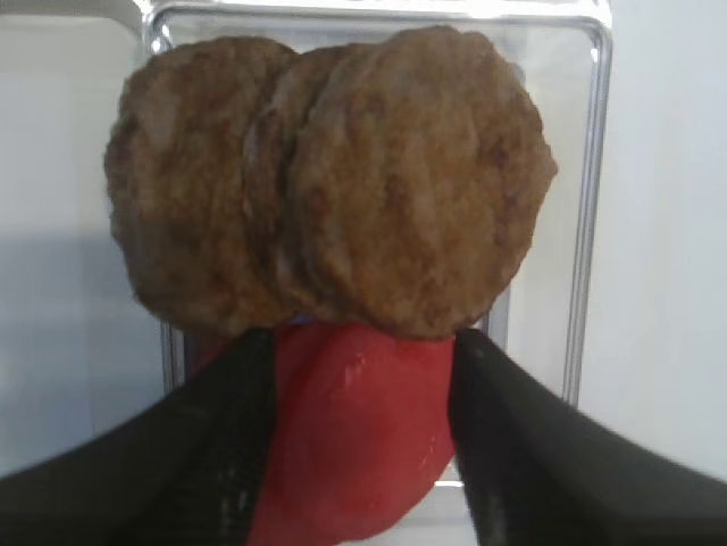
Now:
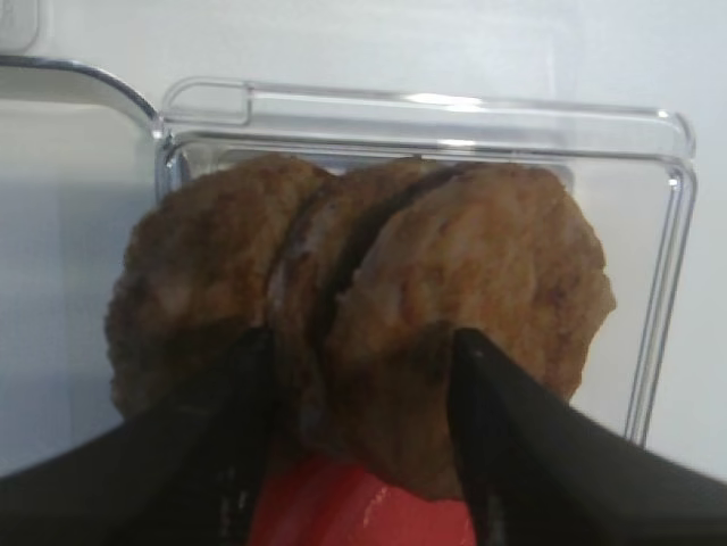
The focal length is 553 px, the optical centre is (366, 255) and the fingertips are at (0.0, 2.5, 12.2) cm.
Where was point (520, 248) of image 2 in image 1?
[457, 98]
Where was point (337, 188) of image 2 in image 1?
[300, 59]
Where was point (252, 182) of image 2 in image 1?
[224, 47]
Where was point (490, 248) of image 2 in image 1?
[426, 90]
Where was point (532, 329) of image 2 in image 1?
[478, 185]
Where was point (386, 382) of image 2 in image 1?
[339, 199]
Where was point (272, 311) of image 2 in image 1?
[247, 166]
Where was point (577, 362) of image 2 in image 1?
[526, 225]
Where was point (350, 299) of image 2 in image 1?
[307, 132]
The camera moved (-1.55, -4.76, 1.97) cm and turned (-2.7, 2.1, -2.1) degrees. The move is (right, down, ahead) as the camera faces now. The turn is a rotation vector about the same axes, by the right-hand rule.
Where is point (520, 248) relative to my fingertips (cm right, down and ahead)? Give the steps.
Match in image 1: (457, 98)
Lens distortion: small
Corrected for the turn = (457, 98) rotated by (2.7, -2.1, 2.1) degrees = (444, 74)
Shift in y = 74 - 248 = -174 px
Pixels from centre = 74 - 255 = -181 px
Depth = (focal length * move down - pixels from centre * move ahead) / shift = (553 * (-4.76) - (-181) * 1.97) / (-174) = (-2632.28 - (-356.57)) / (-174) = -2275.71 / (-174) = 13.1 cm
Right of the camera = (x - centre x) * depth / focal length = (520 - 366) * 13.1 / 553 = 3.6 cm
Down from the camera = (y - centre y) * depth / focal length = (248 - 255) * 13.1 / 553 = -0.2 cm
Offset = (right, down, depth) - fingertips = (3.6, -0.2, 13.1) - (0.0, 2.5, 12.2) = (3.6, -2.7, 0.9) cm
Would closing now pinch that exact spot? no
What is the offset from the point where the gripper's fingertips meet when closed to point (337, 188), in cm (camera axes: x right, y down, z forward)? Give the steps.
Match in image 1: (300, 59)
Lens distortion: small
Corrected for the turn = (300, 59) rotated by (2.7, -2.1, 2.1) degrees = (286, 25)
Shift in y = 25 - 188 = -163 px
Pixels from centre = 25 - 255 = -230 px
Depth = (focal length * move down - pixels from centre * move ahead) / shift = (553 * (-4.76) - (-230) * 1.97) / (-163) = (-2632.28 - (-453.1)) / (-163) = -2179.18 / (-163) = 13.4 cm
Right of the camera = (x - centre x) * depth / focal length = (337 - 366) * 13.4 / 553 = -0.7 cm
Down from the camera = (y - centre y) * depth / focal length = (188 - 255) * 13.4 / 553 = -1.6 cm
Offset = (right, down, depth) - fingertips = (-0.7, -1.6, 13.4) - (0.0, 2.5, 12.2) = (-0.7, -4.1, 1.2) cm
Would closing now pinch that exact spot? no
